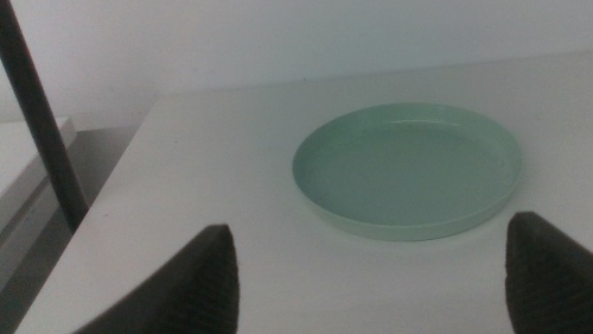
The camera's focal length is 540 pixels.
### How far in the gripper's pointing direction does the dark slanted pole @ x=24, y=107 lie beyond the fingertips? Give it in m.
0.284 metres

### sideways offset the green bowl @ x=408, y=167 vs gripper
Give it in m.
Right 0.042 metres

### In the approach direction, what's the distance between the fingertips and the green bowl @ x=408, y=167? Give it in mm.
320 millimetres

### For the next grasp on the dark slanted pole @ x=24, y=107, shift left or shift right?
Left

